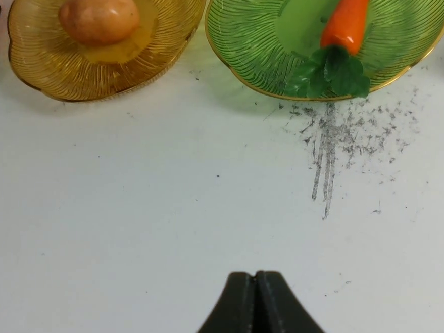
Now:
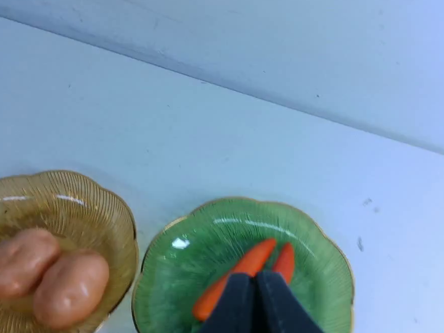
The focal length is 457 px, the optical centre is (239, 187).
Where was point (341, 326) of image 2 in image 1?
[438, 15]
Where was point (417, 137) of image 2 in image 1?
out of view
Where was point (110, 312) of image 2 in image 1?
[187, 38]
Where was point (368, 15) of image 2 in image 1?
out of view
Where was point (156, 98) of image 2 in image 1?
out of view
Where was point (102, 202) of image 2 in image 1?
out of view
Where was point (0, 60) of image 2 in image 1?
out of view
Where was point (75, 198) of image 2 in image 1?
out of view
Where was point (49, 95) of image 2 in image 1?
out of view
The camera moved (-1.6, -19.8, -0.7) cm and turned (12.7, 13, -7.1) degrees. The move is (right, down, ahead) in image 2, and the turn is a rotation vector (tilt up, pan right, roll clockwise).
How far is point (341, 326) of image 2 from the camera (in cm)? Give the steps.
In image 1: (438, 15)
Lens distortion: small
Without the rotation = (438, 15) rotated by (-12.7, -13, 7.1) degrees = (329, 148)
Disparity in y = 148 - 326 = -178 px
Pixels from centre = 148 - 187 = -39 px
Depth = (focal length * move down - pixels from centre * move ahead) / disparity = (457 * (-19.8) - (-39) * (-0.7)) / (-178) = (-9048.6 - 27.3) / (-178) = -9075.9 / (-178) = 51.0 cm
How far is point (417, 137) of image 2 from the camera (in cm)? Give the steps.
In image 1: out of view, so can't triangulate
Estimated depth ~ 68.7 cm
